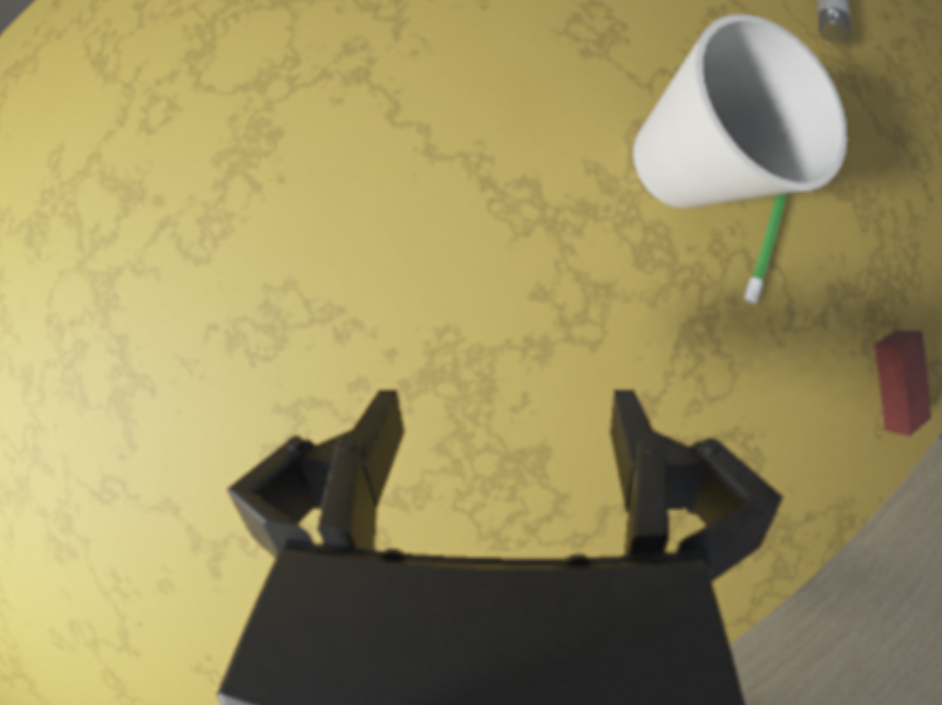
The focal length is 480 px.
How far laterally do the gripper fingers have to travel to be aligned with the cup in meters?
0.123 to the right
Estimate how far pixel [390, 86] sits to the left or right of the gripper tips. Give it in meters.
0.068 to the left
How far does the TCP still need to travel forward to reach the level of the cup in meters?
0.125
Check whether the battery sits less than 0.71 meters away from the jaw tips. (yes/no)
Yes.
